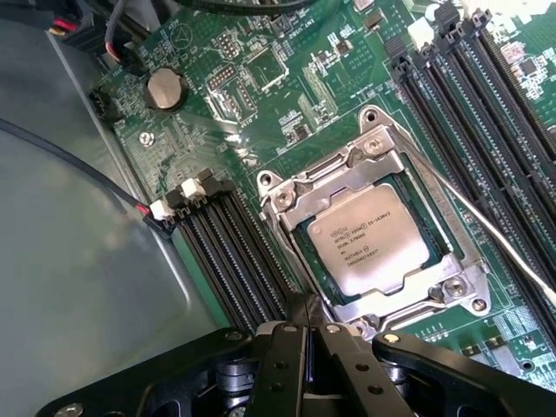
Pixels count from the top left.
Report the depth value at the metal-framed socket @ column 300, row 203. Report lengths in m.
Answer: 0.157 m
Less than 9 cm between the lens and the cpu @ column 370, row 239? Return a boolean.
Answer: false
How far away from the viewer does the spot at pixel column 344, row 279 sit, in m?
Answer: 0.154 m
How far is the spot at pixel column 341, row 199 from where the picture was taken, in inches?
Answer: 6.0 in
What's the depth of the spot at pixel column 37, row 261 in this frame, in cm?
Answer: 11.7 cm
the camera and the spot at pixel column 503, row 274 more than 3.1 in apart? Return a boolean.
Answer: true
